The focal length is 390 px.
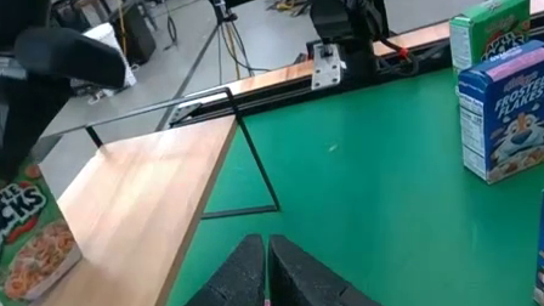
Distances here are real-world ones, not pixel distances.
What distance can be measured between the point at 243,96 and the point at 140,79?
11.049 feet

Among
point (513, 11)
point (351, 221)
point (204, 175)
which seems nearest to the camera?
point (204, 175)

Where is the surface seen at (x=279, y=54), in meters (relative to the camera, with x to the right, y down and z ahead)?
(0.052, -0.774, 3.184)

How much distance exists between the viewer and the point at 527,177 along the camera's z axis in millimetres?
442

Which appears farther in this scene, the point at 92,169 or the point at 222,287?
the point at 92,169

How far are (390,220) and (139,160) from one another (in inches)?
11.32

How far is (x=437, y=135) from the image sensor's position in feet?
1.77

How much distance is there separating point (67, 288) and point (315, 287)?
29.0cm

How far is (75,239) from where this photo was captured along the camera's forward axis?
34.2 centimetres

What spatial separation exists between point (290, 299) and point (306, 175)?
18.94 inches

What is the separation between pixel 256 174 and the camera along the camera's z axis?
59.5 centimetres

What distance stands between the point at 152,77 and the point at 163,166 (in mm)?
3625

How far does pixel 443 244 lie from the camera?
1.322 ft

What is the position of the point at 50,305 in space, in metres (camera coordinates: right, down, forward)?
(-0.173, 0.119, 0.282)

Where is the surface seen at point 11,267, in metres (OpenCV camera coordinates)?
(-0.197, 0.086, 0.271)

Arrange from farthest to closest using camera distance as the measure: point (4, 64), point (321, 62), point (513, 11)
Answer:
point (321, 62) > point (513, 11) > point (4, 64)

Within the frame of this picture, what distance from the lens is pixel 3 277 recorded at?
0.874 feet

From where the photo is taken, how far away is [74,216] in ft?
1.23

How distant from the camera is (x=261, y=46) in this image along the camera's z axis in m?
3.45

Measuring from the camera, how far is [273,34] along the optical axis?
3.58 metres

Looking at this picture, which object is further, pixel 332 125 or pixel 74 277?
pixel 332 125

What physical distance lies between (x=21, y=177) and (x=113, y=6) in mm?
4686

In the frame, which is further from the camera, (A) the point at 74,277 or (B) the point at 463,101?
(B) the point at 463,101
